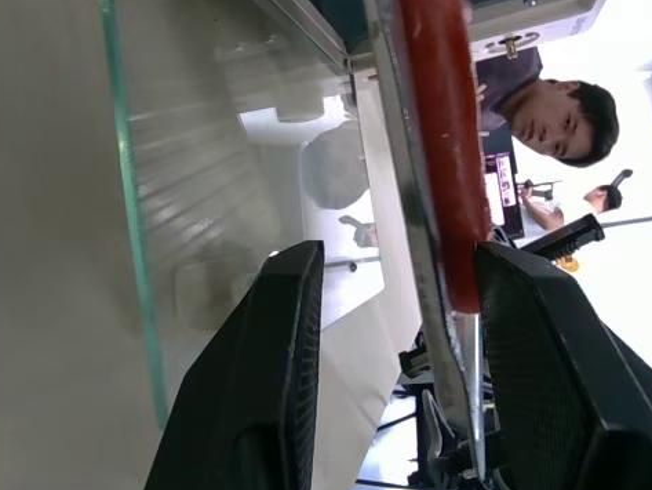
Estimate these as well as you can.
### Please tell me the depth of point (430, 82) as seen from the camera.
I'd estimate 9.7 cm.

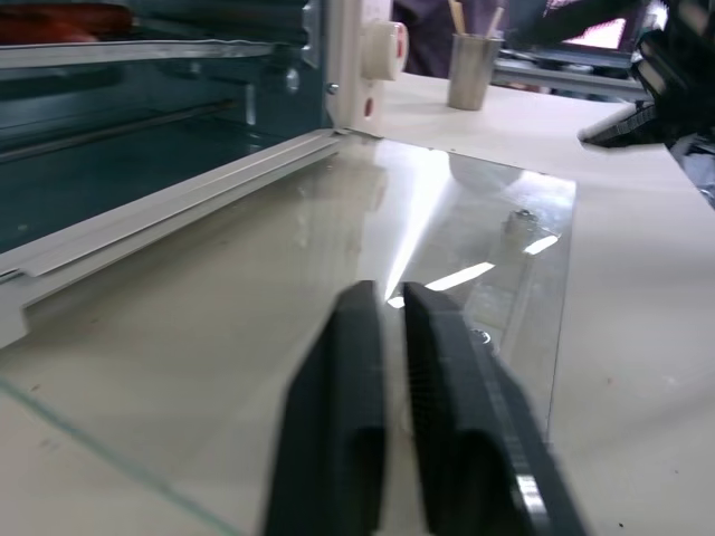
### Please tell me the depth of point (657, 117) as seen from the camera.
I'd estimate 24.2 cm.

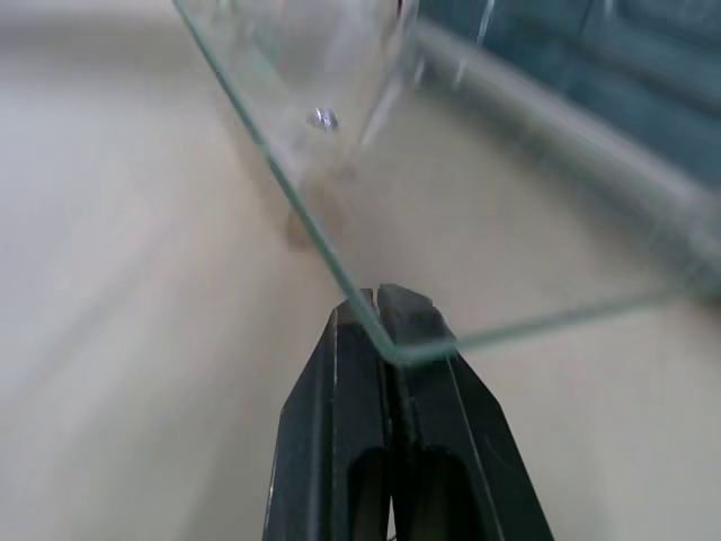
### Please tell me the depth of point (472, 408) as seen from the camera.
I'd estimate 6.3 cm.

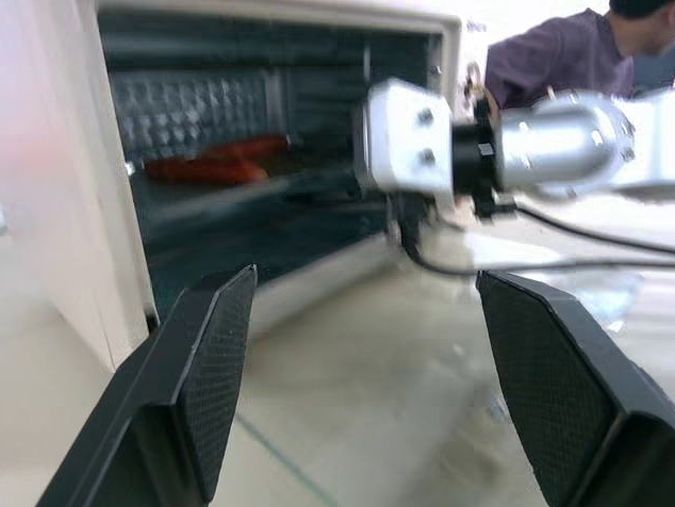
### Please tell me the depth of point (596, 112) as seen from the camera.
I'd estimate 21.8 cm.

